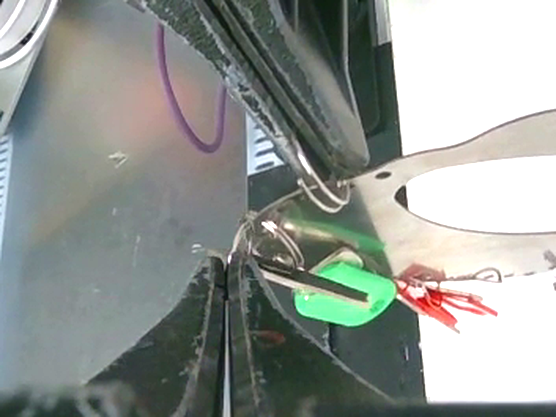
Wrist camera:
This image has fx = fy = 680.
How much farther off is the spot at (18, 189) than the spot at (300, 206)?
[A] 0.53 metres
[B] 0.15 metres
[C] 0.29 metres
[A] 0.53 metres
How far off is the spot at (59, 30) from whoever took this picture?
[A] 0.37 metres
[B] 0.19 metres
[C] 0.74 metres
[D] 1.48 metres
[C] 0.74 metres
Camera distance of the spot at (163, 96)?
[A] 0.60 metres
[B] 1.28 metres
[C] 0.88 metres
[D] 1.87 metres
[A] 0.60 metres
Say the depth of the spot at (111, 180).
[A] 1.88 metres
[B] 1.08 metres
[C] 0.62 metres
[C] 0.62 metres
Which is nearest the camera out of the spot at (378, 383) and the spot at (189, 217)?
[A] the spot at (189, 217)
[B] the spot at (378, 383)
[B] the spot at (378, 383)
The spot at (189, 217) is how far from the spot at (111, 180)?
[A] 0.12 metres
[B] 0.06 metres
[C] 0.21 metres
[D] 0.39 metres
[A] 0.12 metres
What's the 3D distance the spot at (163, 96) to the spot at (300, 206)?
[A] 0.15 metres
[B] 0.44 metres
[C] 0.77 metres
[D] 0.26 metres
[B] 0.44 metres
